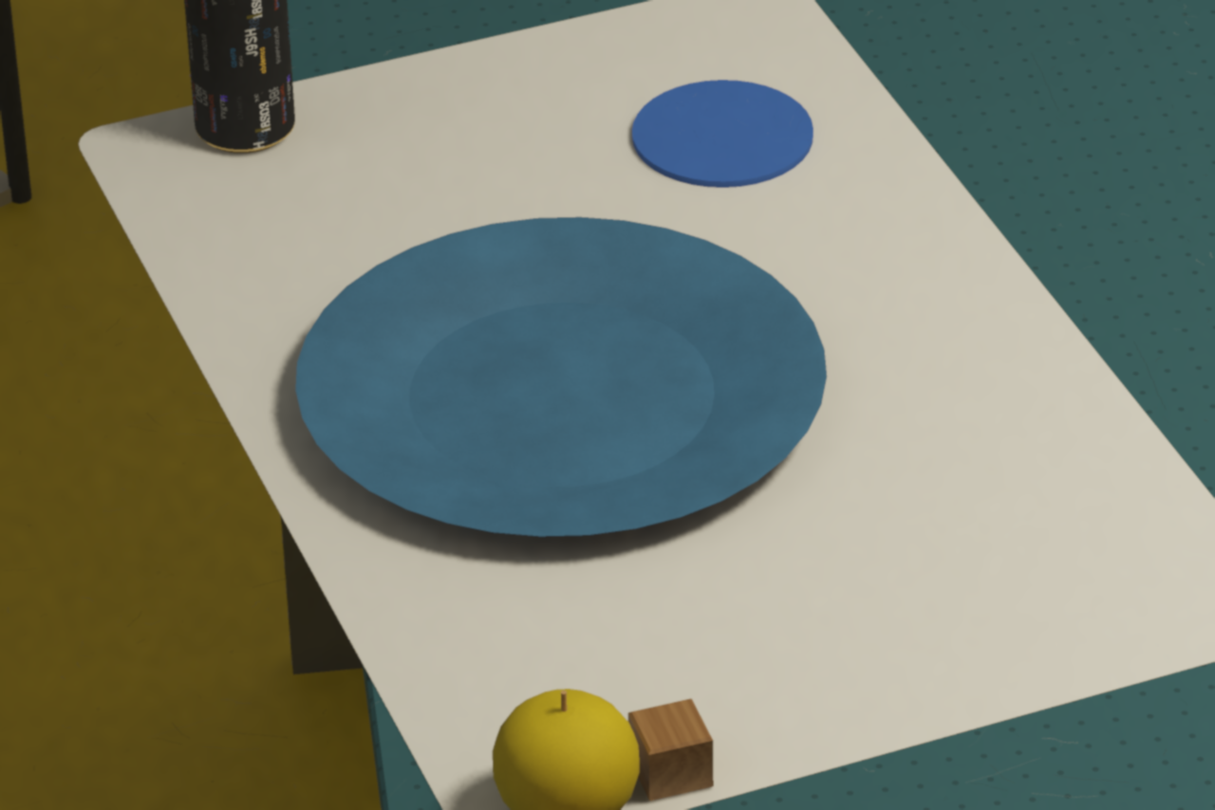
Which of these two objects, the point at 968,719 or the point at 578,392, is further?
the point at 578,392

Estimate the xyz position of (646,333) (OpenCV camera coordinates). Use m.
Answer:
(0.020, -0.036, 2.396)

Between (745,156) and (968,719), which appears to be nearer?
(968,719)

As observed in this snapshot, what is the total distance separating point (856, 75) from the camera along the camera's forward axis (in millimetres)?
2585

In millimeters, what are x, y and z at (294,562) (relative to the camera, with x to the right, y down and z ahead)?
(-222, 112, 3426)

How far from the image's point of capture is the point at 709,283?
2414mm

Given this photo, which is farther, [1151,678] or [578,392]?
[578,392]

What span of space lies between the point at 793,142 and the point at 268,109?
0.275 metres

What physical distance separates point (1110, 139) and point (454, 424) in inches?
16.38

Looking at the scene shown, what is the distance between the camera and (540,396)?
2.357 m

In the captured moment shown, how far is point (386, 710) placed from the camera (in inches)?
85.80

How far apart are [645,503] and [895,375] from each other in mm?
169

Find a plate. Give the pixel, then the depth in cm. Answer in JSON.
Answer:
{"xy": [561, 376], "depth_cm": 237.0}

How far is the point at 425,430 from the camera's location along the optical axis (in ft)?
7.667

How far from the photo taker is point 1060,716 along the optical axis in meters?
2.168

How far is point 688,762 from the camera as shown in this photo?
6.952 ft

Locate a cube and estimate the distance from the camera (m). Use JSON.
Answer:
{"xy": [673, 749], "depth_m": 2.112}

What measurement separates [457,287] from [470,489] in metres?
0.163

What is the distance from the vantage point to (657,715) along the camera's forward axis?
212.8cm
